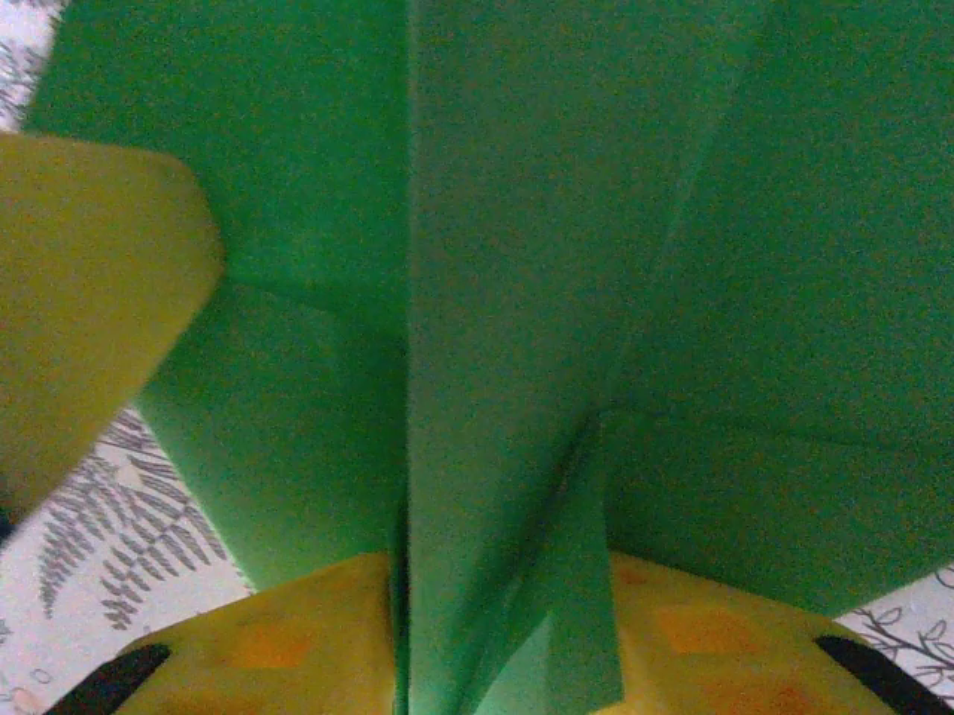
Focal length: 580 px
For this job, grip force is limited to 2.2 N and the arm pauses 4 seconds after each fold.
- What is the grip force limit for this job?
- 2.2 N
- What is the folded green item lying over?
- It is over a white surface printed with dark ferns and leafy sprigs.
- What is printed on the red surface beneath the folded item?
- The surface is white rather than red, and it is printed with ferns and leafy sprigs.
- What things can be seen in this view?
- Folded green paper, yellow gripper fingers, plant-patterned cloth or surface
- Compute the distance from the fingertips to the folded keel seen at (507,298). Measure in centimetres. Roughly is fine.
- Approximately 5 centimeters.
